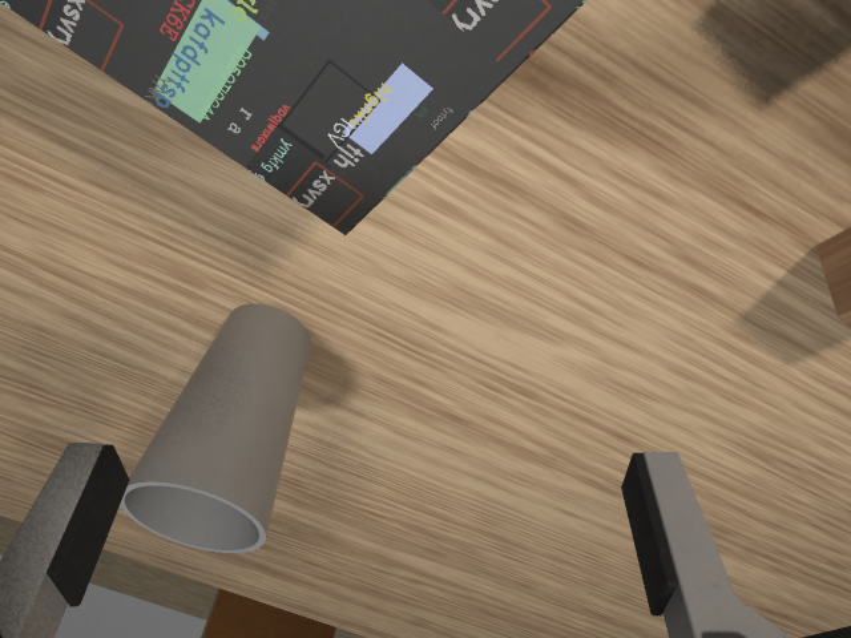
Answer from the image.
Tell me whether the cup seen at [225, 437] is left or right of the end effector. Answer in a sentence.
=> Relative to the end effector, the cup seen at [225, 437] falls on the left.
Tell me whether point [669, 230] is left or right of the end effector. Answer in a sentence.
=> Relative to the end effector, point [669, 230] falls on the right.
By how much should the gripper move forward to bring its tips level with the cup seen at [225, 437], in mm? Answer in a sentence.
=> The forward offset of the cup seen at [225, 437] from the gripper's fingertips along the tool axis is 108 mm.
